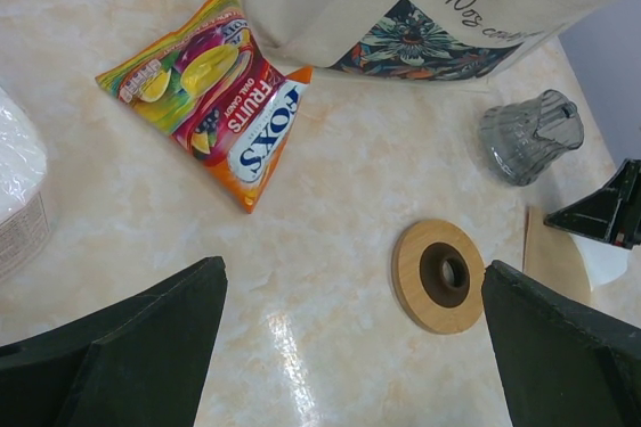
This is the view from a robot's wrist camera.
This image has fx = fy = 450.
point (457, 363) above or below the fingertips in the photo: below
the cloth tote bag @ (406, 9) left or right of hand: right
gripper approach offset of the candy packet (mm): 217
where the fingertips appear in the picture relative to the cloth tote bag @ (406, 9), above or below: below
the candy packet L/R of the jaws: left
